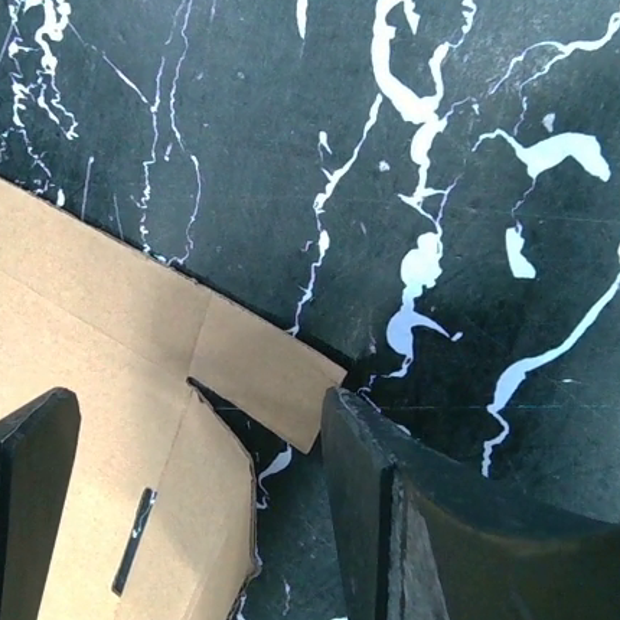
The cardboard near (7, 306) appears at a camera distance of 20 cm.
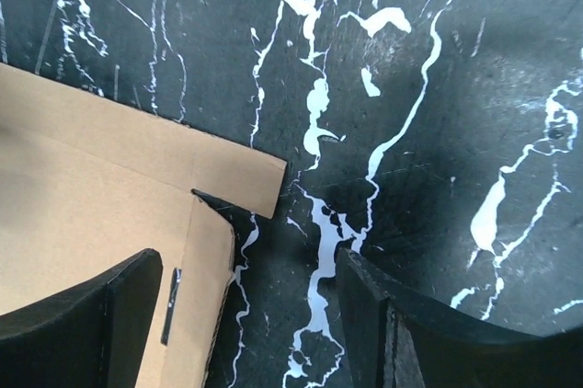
The cardboard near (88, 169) appears at a camera distance of 20 cm.
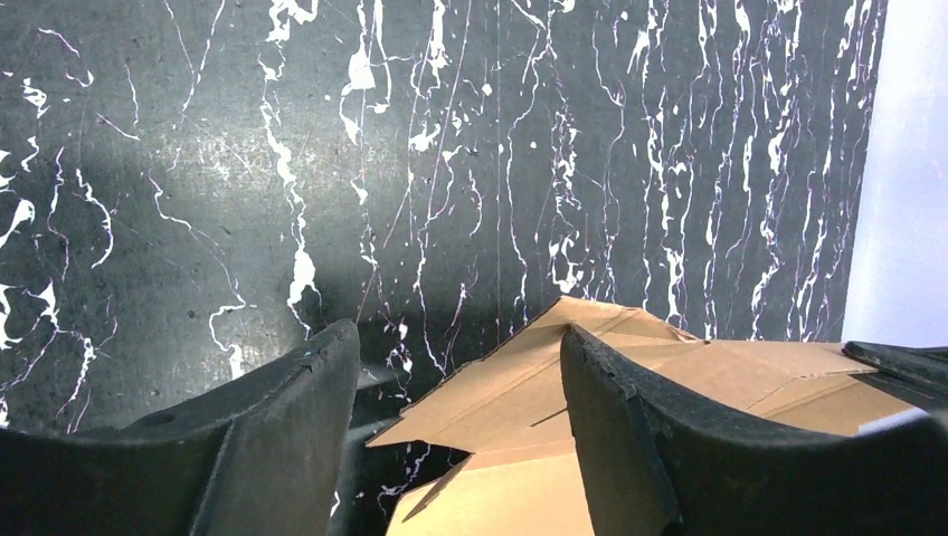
The cardboard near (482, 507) appears at a camera distance of 33 cm.
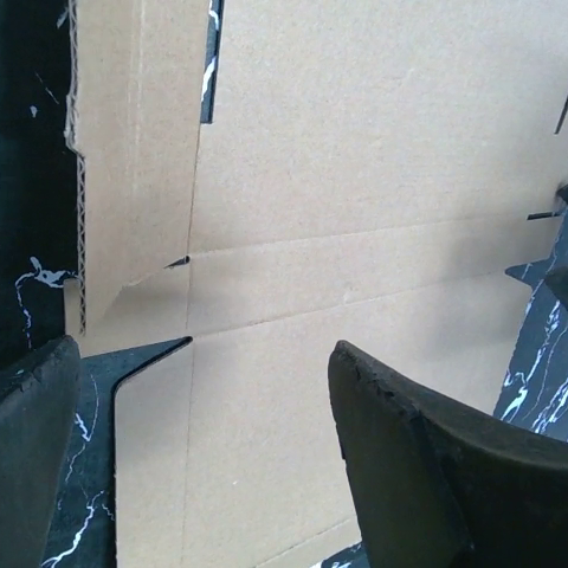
The cardboard near (342, 201) appears at a camera distance of 19 cm.
